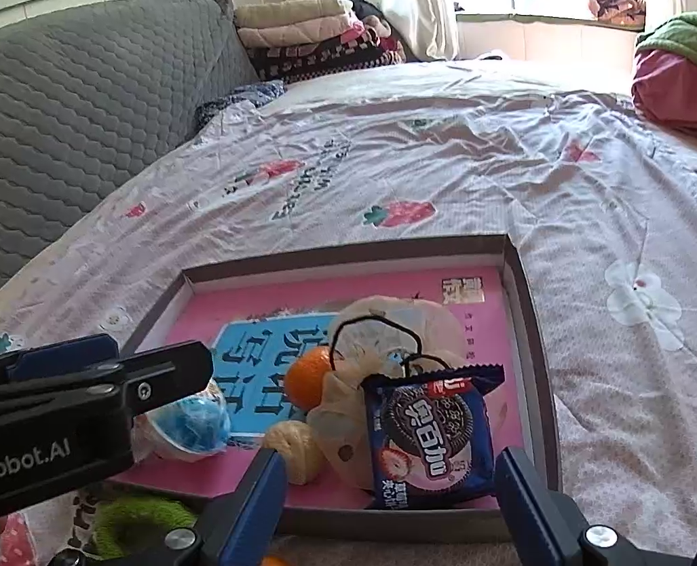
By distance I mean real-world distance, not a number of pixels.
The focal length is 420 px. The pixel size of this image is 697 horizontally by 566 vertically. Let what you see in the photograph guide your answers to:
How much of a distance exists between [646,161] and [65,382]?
602mm

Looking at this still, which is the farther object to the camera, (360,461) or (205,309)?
(205,309)

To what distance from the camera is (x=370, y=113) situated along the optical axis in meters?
0.802

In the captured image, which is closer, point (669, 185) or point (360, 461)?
point (360, 461)

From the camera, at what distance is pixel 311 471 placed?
0.627ft

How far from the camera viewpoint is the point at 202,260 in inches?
17.81

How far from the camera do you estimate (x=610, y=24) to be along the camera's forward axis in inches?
76.67

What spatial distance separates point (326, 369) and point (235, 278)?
7.71 inches

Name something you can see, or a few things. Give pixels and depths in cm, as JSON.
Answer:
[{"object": "cookie packet", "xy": [433, 441], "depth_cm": 16.4}]

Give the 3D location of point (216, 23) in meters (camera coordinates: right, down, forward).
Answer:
(-0.569, -1.096, 1.434)

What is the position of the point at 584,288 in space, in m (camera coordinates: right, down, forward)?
(0.180, -0.001, 0.285)

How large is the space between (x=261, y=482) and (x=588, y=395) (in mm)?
199

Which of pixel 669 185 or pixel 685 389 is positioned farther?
pixel 669 185

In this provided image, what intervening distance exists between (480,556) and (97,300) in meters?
0.462

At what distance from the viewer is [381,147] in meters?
0.619

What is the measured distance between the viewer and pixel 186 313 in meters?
0.375

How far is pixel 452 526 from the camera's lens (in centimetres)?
14.9

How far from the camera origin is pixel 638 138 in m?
0.494
